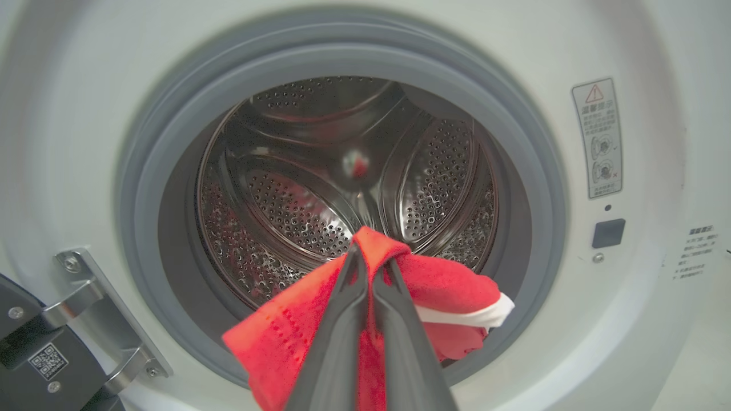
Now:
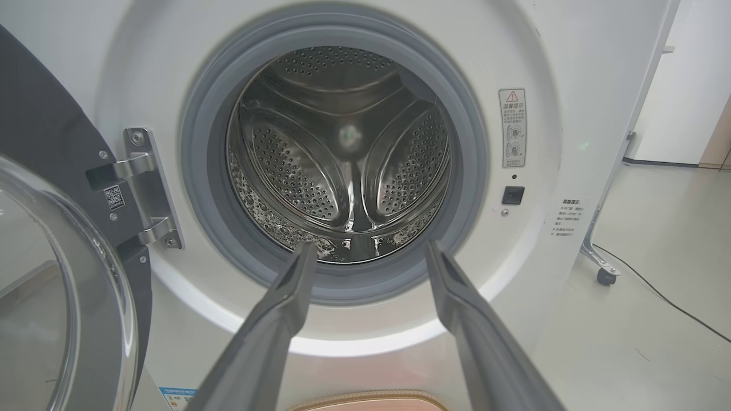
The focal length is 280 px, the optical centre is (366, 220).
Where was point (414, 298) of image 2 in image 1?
[482, 383]
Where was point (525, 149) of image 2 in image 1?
[621, 166]
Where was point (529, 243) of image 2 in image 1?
[638, 293]
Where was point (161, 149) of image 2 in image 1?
[105, 268]
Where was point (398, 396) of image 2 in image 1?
out of view
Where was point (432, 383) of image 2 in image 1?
out of view
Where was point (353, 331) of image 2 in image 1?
out of view
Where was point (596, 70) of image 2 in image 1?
out of view
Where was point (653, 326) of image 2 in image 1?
out of view
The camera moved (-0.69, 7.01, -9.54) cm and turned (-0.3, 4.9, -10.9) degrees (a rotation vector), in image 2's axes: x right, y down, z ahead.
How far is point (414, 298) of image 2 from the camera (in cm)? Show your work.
In image 1: (482, 383)
Lens distortion: small
Without the rotation = (482, 383) rotated by (0.3, -4.9, 10.9) degrees = (423, 393)
Parallax in y = 393 − 298 = 95 px
Pixels from centre = 393 − 220 = 173 px
Depth = (focal length × move down − pixels from centre × move ahead) / parallax = (280 × 7.01 − 173 × (-9.54)) / 95 = (1962.8 − (-1650.42)) / 95 = 3613.22 / 95 = 38.0 cm
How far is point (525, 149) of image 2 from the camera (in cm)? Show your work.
In image 1: (621, 166)
Lens distortion: too large to triangulate
Depth by eye ≈ 29.4 cm
